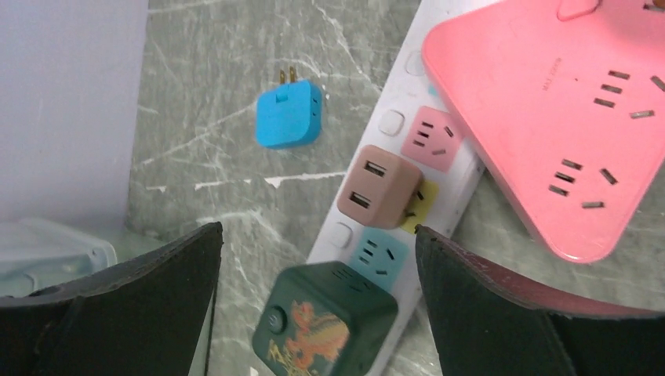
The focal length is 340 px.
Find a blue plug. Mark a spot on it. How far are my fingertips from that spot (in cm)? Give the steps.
Where the fingertips would meet: pixel (317, 229), depth: about 14.9 cm
Blue plug: pixel (287, 105), depth: about 30.0 cm
Forward = object depth - fingertip depth = 30.0 - 14.9 = 15.1 cm
Right of the fingertips: about -3.3 cm
Down from the fingertips: about -9.3 cm
Total distance = sqrt(forward^2 + right^2 + down^2) = sqrt(15.1^2 + (-3.3)^2 + (-9.3)^2) = 18.0 cm
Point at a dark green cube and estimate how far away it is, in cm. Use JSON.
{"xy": [328, 315], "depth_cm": 16.8}
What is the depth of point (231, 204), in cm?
35.2
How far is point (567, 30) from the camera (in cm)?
14.8
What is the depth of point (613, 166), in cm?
13.9
